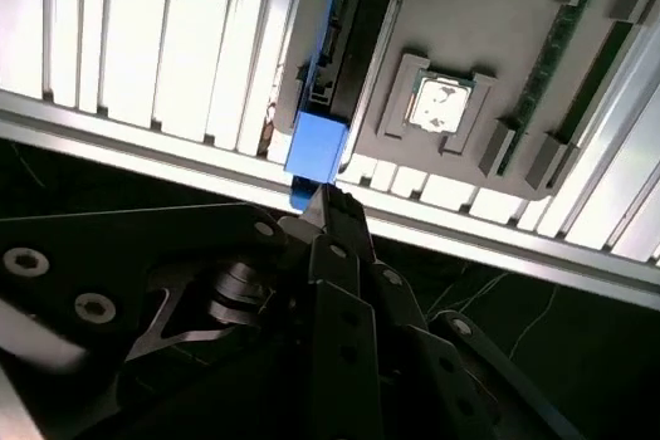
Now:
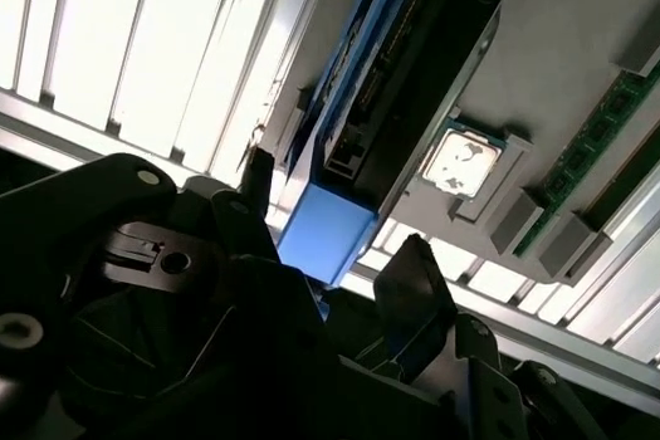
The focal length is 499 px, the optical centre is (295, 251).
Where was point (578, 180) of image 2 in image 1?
[537, 101]
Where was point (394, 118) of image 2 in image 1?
[348, 57]
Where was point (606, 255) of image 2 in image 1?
[584, 163]
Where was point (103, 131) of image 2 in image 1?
[148, 128]
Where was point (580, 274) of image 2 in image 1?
[559, 183]
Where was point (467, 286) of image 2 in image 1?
[468, 213]
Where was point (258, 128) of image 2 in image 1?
[271, 106]
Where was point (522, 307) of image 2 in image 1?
[520, 226]
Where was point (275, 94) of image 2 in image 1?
[280, 76]
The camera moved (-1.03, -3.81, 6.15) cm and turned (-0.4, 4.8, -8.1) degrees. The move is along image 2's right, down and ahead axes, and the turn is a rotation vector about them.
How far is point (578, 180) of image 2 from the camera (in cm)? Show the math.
Match in image 1: (537, 101)
Lens distortion: small
With the camera's turn undone = (537, 101) rotated by (0.4, -4.8, 8.1) degrees = (506, 134)
Parallax in x = 506 - 578 = -72 px
Pixels from centre = 506 - 295 = 211 px
Depth = (focal length * move right - pixels from centre * move ahead) / parallax = (499 * (-1.03) - 211 * 6.15) / (-72) = (-513.97 - 1297.65) / (-72) = -1811.62 / (-72) = 25.2 cm
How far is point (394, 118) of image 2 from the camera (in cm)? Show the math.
Match in image 1: (348, 57)
Lens distortion: small
With the camera's turn undone = (348, 57) rotated by (0.4, -4.8, 8.1) degrees = (333, 61)
Parallax in x = 333 - 394 = -61 px
Pixels from centre = 333 - 295 = 38 px
Depth = (focal length * move right - pixels from centre * move ahead) / parallax = (499 * (-1.03) - 38 * 6.15) / (-61) = (-513.97 - 233.7) / (-61) = -747.67 / (-61) = 12.3 cm
